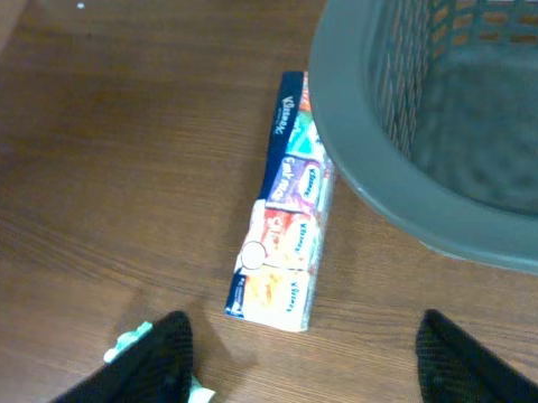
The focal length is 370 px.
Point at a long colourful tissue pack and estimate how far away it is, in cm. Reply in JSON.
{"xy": [286, 213], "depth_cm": 35.0}
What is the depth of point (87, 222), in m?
0.456
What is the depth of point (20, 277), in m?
0.450
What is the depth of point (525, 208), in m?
0.340
